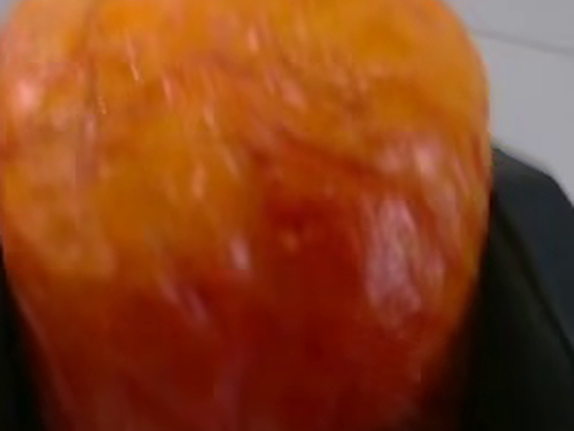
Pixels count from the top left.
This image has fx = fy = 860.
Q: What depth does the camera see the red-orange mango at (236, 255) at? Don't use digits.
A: Six centimetres.
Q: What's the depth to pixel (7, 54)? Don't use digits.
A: Seven centimetres.
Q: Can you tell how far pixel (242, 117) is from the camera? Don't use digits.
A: Six centimetres.
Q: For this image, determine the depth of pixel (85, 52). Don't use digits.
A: Six centimetres.
